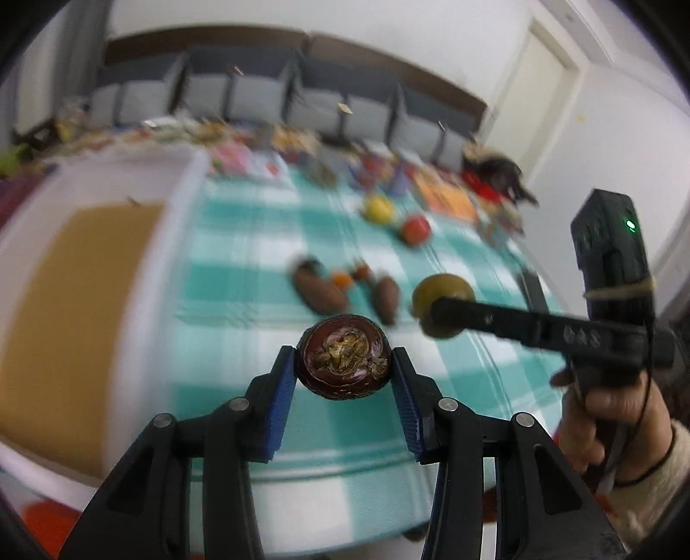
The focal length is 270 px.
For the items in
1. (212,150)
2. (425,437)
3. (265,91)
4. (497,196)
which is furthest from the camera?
(497,196)

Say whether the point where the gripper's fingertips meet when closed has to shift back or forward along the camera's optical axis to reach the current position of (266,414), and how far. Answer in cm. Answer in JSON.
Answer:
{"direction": "back", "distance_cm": 5.3}

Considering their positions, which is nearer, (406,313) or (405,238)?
(406,313)

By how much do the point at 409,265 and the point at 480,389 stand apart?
253 mm

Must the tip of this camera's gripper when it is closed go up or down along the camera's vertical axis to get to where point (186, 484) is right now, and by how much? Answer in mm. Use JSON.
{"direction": "down", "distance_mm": 26}

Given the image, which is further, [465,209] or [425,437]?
[465,209]

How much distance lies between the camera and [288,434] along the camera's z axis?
0.740 ft

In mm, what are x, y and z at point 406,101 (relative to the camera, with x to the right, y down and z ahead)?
(369, -1052, 1227)

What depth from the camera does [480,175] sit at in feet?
4.479

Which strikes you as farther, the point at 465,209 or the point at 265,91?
the point at 265,91

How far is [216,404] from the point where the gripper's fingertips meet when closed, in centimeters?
17.5

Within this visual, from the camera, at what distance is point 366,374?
0.112 m

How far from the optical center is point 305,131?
1.164 metres

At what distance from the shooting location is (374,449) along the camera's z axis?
0.236 meters

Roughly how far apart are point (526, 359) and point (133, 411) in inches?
21.78

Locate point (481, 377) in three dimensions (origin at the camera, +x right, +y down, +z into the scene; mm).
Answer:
(207, 137, 340)

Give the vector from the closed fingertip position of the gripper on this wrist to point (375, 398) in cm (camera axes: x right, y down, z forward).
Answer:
(3.8, 9.3, 14.8)

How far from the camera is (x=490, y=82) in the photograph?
1305mm

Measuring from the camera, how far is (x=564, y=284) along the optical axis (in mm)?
1689

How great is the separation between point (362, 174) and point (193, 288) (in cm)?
46.6

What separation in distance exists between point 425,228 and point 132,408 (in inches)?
20.05

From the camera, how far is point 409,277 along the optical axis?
17.83 inches

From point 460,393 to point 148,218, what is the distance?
556mm

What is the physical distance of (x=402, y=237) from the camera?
0.515 m

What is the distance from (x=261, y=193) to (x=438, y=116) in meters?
1.339

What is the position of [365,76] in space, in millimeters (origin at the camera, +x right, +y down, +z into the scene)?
(127, -1100, 1081)

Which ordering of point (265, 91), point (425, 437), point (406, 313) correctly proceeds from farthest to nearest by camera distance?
point (265, 91) → point (406, 313) → point (425, 437)
